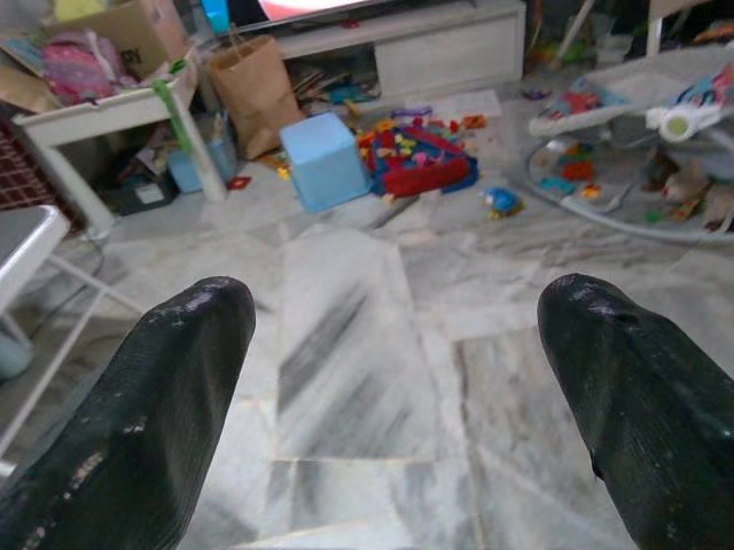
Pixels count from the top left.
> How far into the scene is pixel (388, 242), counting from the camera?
130.3cm or so.
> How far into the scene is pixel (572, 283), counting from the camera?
9.4cm or so.
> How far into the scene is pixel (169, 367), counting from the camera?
6.6cm or so.
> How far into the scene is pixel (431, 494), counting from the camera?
79.9cm or so.
